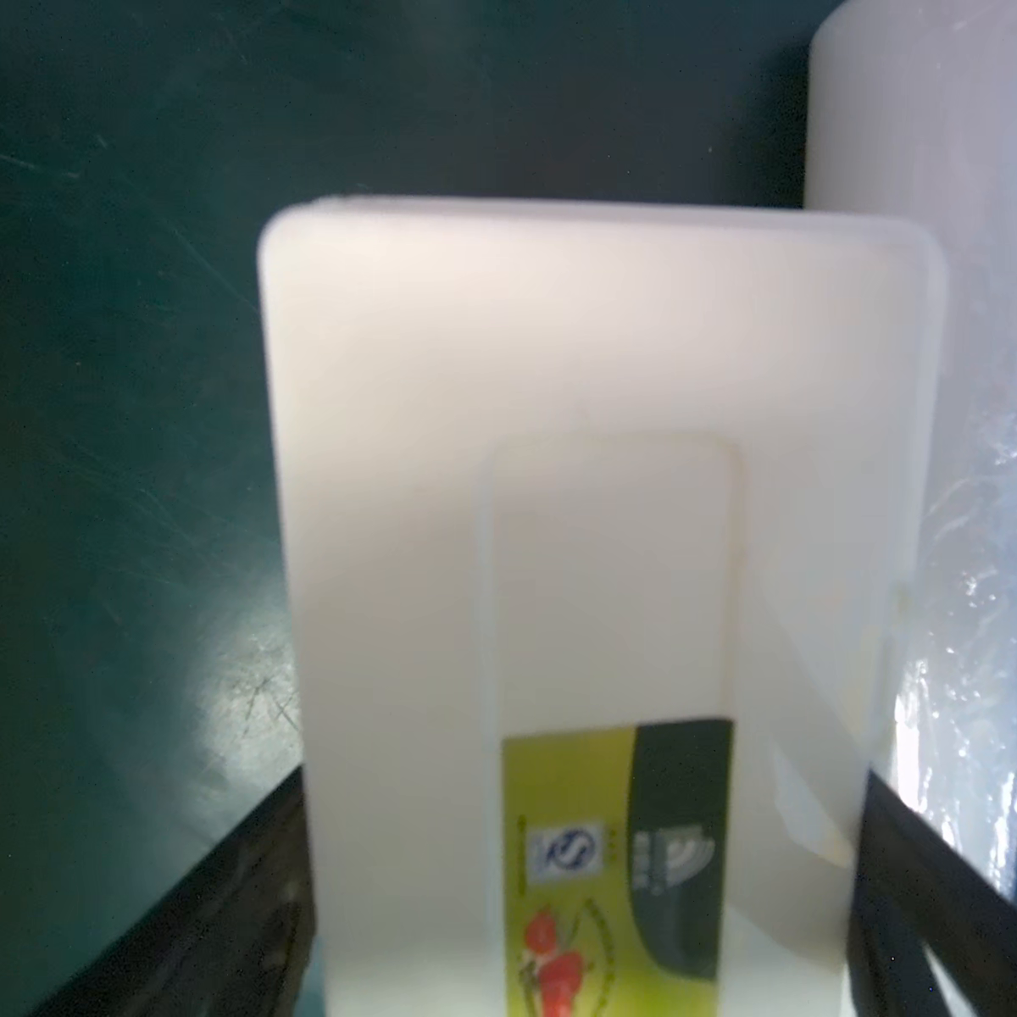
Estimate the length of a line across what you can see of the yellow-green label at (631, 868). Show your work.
Real size ≈ 3.0 cm
Edges: (503, 868), (723, 868)
Size in the image = 723 - 503 = 220 px
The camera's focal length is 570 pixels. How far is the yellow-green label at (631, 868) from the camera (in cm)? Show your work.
Depth = focal length · real size / size in the image = 570 · 3.0 / 220 = 7.8 cm
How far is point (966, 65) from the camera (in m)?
0.10
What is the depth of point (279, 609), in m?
0.15
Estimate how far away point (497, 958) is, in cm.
7.6
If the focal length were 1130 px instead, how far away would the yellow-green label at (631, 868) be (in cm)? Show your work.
Depth = focal length · real size / size in the image = 1130 · 3.0 / 220 = 15.4 cm
